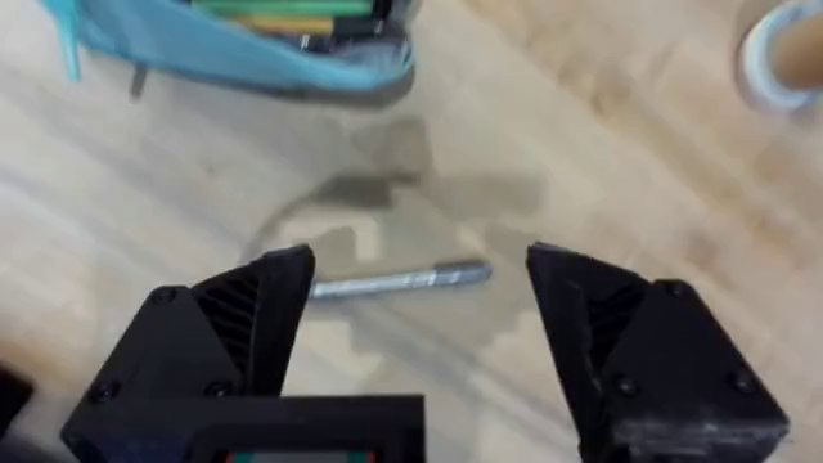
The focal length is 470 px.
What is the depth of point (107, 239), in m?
0.33
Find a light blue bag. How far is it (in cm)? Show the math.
Pixel: (163, 36)
Opposite edges: (61, 36), (413, 56)
Span in pixels = sqrt((413 - 61)^2 + (56 - 36)^2) = 353 px
Actual span ≈ 21.7 cm
Distance from the camera = focal length * actual span / span in pixels = 470 * 21.7 / 353 = 28.9 cm
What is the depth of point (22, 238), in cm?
32.2
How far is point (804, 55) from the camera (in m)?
0.34
